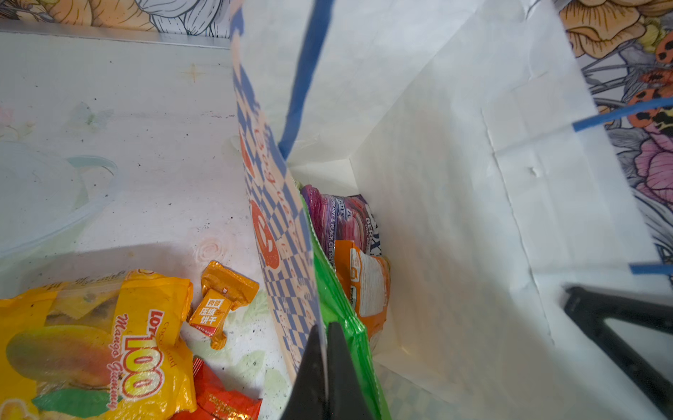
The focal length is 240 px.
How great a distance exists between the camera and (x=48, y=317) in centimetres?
20.1

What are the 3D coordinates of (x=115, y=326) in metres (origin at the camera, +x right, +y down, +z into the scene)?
(-0.199, 0.098, 0.212)

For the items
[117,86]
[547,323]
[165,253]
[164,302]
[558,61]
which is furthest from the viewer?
[117,86]

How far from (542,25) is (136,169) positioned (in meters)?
0.421

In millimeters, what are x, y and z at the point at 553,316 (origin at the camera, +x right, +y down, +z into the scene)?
(132, 60, 154)

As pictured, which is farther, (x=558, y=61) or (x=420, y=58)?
(x=420, y=58)

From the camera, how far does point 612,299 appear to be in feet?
0.433

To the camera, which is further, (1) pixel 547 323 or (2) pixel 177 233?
(2) pixel 177 233

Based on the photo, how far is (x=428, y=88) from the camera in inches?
7.61

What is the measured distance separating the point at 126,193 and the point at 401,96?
1.145 feet

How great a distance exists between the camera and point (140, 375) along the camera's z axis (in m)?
0.209

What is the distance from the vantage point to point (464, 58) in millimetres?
164

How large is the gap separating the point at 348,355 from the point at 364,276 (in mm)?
156

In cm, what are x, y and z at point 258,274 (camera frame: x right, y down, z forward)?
(-10.6, 8.0, 32.0)

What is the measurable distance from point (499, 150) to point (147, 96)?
17.38 inches

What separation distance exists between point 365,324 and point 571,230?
0.544 feet

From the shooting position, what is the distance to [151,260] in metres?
0.289

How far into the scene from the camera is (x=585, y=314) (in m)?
0.140

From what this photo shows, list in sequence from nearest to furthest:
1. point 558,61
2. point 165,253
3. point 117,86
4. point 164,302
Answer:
point 558,61
point 164,302
point 165,253
point 117,86

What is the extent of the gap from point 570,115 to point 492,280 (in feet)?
0.363

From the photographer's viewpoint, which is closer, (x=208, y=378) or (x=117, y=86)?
(x=208, y=378)

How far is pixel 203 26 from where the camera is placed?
1.298ft

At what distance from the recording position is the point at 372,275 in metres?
0.246
